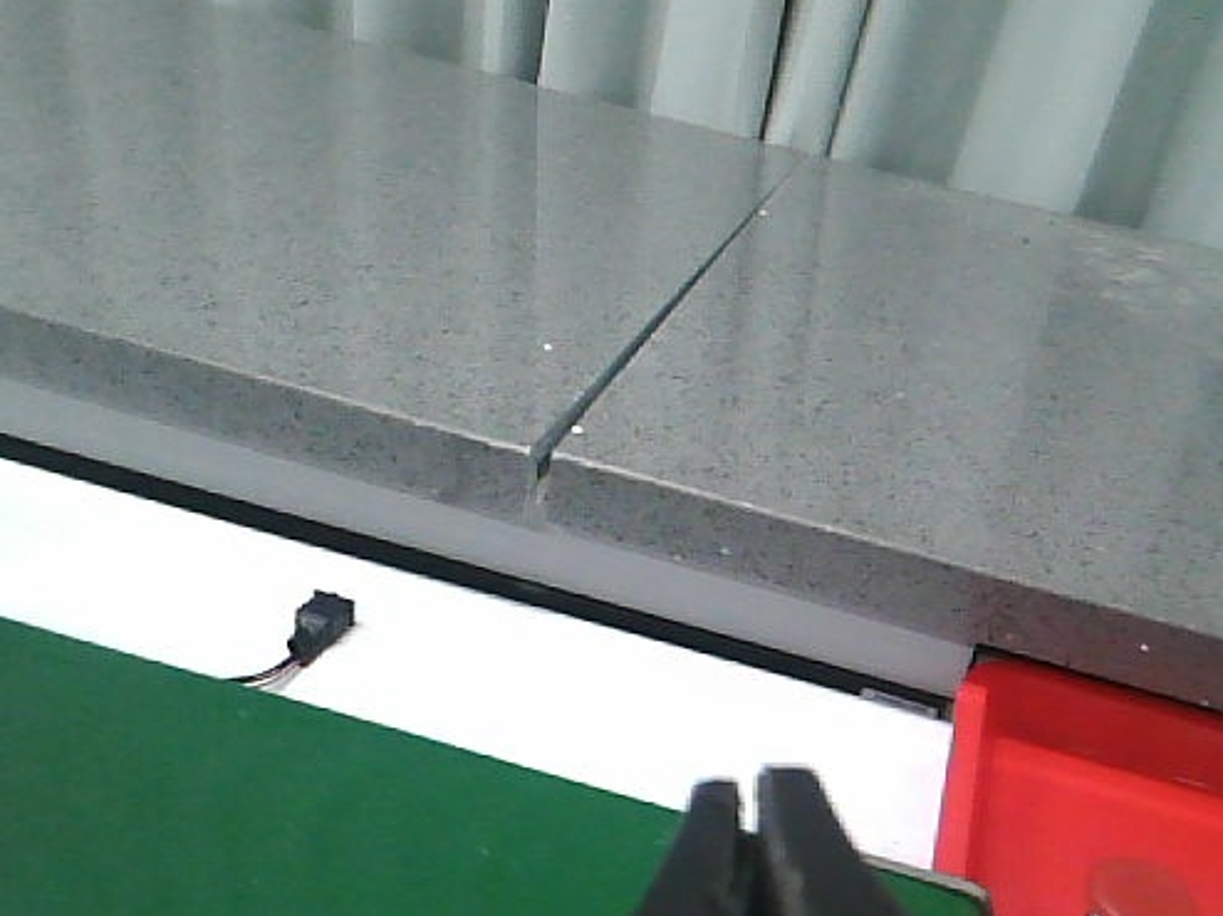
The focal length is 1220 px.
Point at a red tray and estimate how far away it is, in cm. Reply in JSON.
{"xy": [1075, 773], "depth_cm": 58.4}
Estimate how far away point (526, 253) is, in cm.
77.4
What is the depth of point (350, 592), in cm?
61.2
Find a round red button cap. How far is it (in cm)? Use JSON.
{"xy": [1140, 899], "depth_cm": 41.8}
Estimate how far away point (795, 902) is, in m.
0.088
